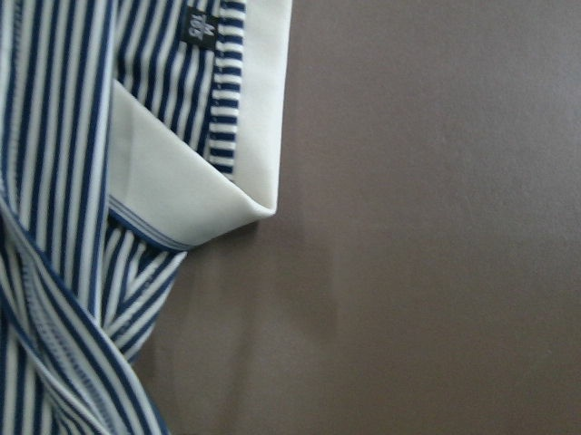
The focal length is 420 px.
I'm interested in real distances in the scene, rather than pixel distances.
[INFO] the spot at (290, 338) → the spot at (363, 185) length: 8.1 centimeters
[INFO] the spot at (290, 338) depth estimate: 19.6 centimeters
[INFO] proximity winner the spot at (253, 37) vs the spot at (532, 265): the spot at (253, 37)
[INFO] lens-to-spot at (156, 129) distance: 16.4 centimeters
[INFO] the spot at (321, 399)/the spot at (554, 321) closer to camera: the spot at (321, 399)
